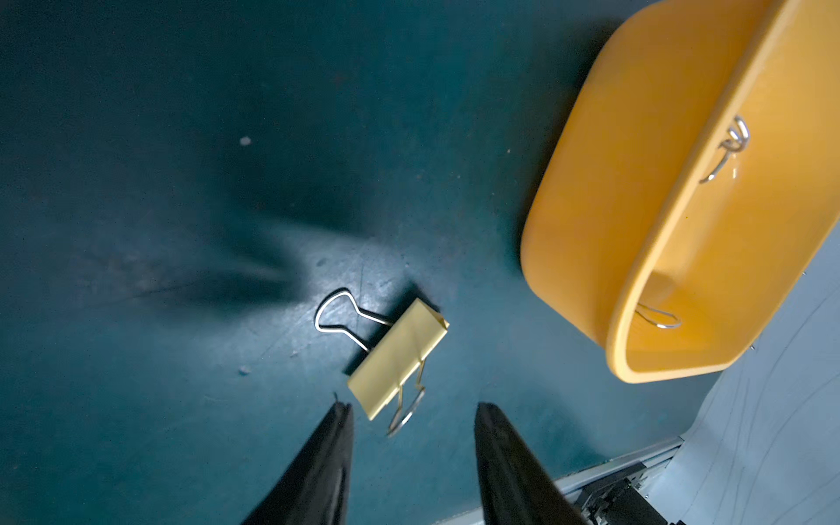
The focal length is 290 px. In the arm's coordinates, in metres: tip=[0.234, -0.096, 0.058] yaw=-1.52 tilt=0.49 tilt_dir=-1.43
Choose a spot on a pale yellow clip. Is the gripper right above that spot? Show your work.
Pale yellow clip: at (397, 357)
Going straight down, the gripper lands at: (365, 329)
Gap right in the image: about 0.010 m
Gap up in the image: about -0.011 m
Image right, in the arm's axes = (cos(yaw), sin(yaw)) = (cos(-1.52), sin(-1.52)) = (0.051, -0.999)
Image up, in the arm's axes = (-sin(yaw), cos(yaw)) = (0.999, 0.051)
Move = gap right * image right + gap up * image up = 0.010 * (0.051, -0.999) + (-0.011) * (0.999, 0.051) = (-0.010, -0.011) m
New position = tip + move = (0.234, -0.096) + (-0.010, -0.011) = (0.224, -0.107) m
Length of the move = sqrt((-0.010)^2 + (-0.011)^2) = 0.015 m
Lined up (within 0.02 m)? 0.015 < 0.02, so yes
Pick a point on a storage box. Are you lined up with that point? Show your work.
Storage box: at (586, 190)
Going straight down, the gripper lands at: (365, 329)
Gap right in the image: about 0.085 m
Gap up in the image: about 0.058 m
Image right, in the arm's axes = (cos(yaw), sin(yaw)) = (cos(-1.52), sin(-1.52)) = (0.051, -0.999)
Image up, in the arm's axes = (-sin(yaw), cos(yaw)) = (0.999, 0.051)
Move = gap right * image right + gap up * image up = 0.085 * (0.051, -0.999) + 0.058 * (0.999, 0.051) = (0.062, -0.082) m
New position = tip + move = (0.234, -0.096) + (0.062, -0.082) = (0.296, -0.178) m
Length of the move = sqrt(0.062^2 + (-0.082)^2) = 0.103 m
Lined up (within 0.02 m)? 0.103 >= 0.02, so no
